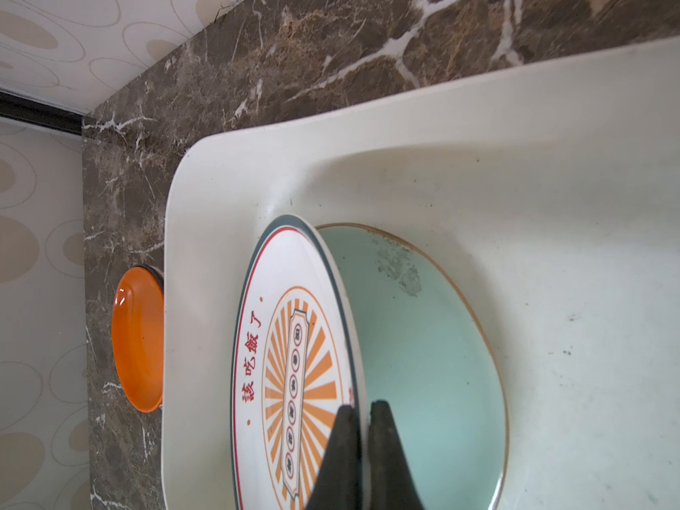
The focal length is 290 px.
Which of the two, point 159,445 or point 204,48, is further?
point 159,445

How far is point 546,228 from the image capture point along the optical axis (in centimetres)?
13.3

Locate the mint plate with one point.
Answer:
(425, 355)

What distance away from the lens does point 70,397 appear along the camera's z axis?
592 millimetres

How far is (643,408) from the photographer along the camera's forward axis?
4.46 inches

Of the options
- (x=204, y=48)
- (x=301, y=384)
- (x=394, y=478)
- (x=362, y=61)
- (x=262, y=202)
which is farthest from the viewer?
(x=204, y=48)

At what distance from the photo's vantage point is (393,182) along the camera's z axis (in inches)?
7.32

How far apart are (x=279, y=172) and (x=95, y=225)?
462 mm

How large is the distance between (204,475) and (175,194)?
0.195m

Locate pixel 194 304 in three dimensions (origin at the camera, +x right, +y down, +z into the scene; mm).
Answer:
(-104, 33, 222)

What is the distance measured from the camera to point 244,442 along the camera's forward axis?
0.207m

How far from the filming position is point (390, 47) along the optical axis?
187 millimetres

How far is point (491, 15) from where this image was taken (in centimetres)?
14.9

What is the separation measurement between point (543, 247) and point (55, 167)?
764mm

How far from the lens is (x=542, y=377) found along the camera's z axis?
136 millimetres

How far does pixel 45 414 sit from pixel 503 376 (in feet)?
2.506

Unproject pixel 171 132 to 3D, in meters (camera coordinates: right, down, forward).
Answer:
(-0.196, -0.135, 0.361)

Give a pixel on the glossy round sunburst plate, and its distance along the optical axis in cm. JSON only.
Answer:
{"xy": [292, 355], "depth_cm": 16.4}

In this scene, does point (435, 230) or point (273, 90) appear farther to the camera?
point (273, 90)
